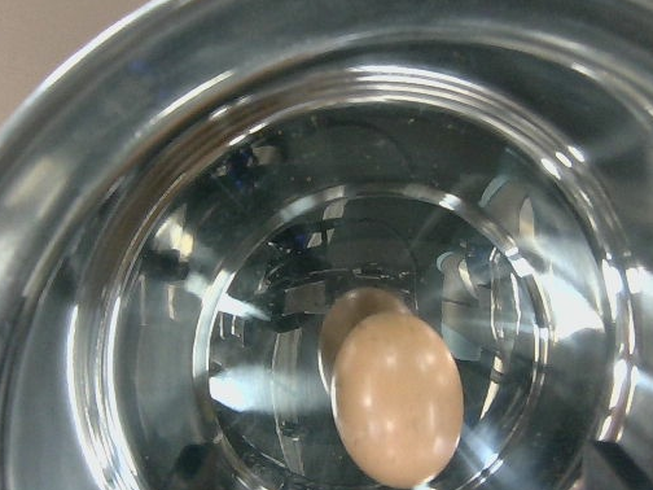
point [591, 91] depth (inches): 6.7
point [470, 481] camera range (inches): 9.7
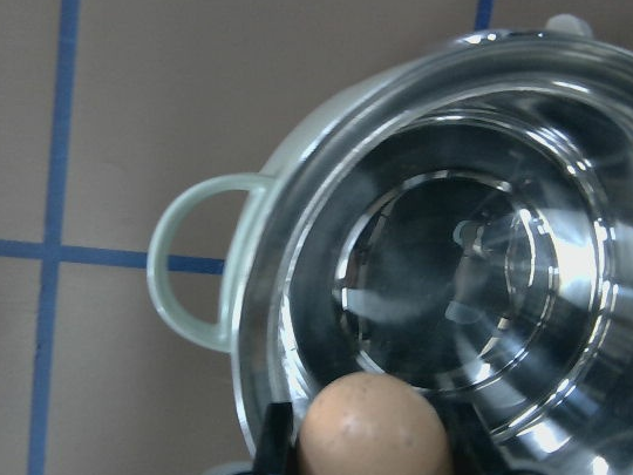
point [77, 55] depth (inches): 12.4
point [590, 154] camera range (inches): 11.2
